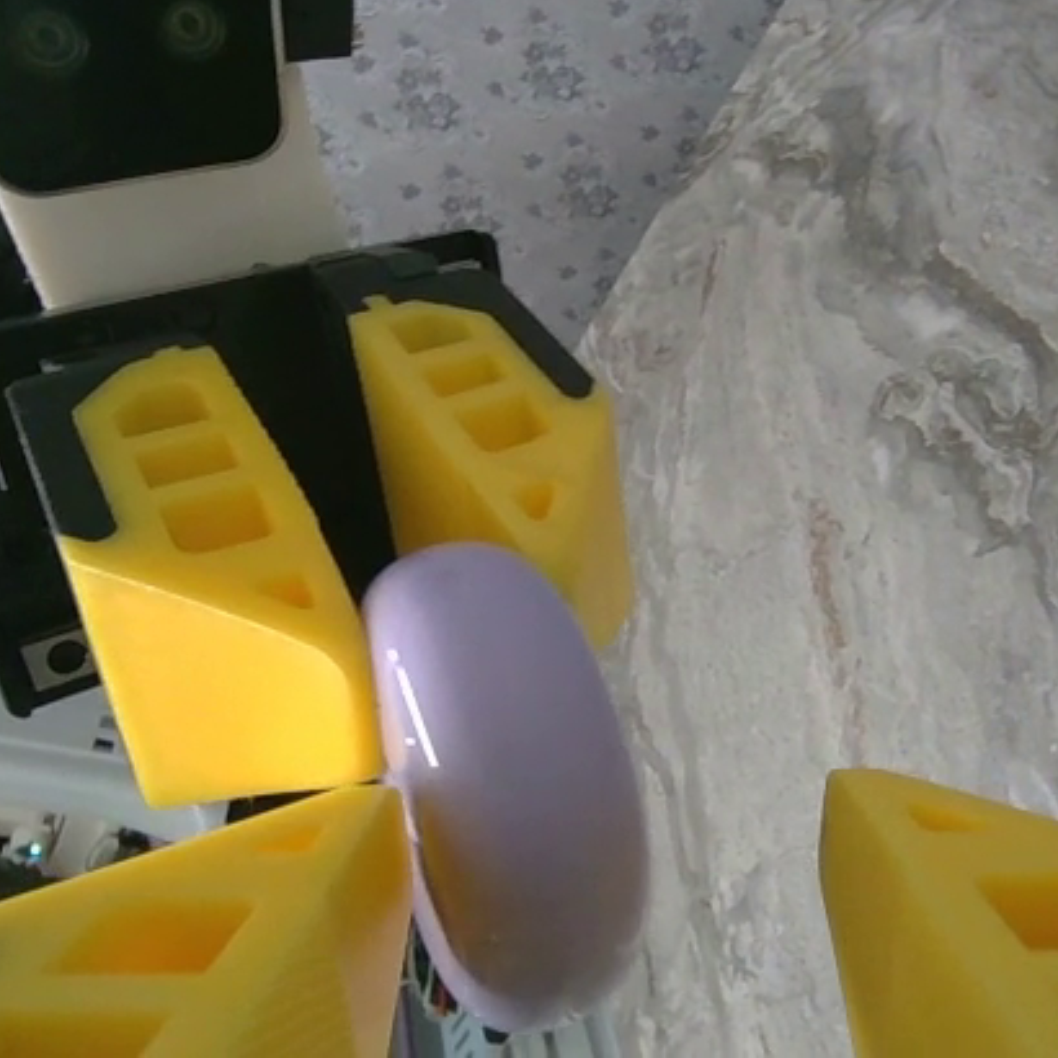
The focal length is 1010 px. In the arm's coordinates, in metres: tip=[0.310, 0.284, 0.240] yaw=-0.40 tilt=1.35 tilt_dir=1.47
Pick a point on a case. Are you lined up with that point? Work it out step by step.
Case: pixel (509, 775)
Going straight down, the gripper lands at: (613, 821)
Error right in the picture ≈ 0.003 m
Error up in the picture ≈ 0.000 m
Picture right, in the arm's axes = (cos(yaw), sin(yaw)) = (cos(-0.40), sin(-0.40)) = (0.921, -0.389)
Picture up, in the arm's axes = (-sin(yaw), cos(yaw)) = (0.389, 0.921)
Move = error right · picture right + error up · picture up = 0.003 · (0.921, -0.389) + 0.000 · (0.389, 0.921) = (0.003, -0.001) m
Goal = tip + move = (0.310, 0.284) + (0.003, -0.001) = (0.313, 0.283) m
Distance to move = √(0.003² + (-0.001)²) = 0.003 m
Lined up (within 0.02 m)? 0.003 < 0.02, so yes
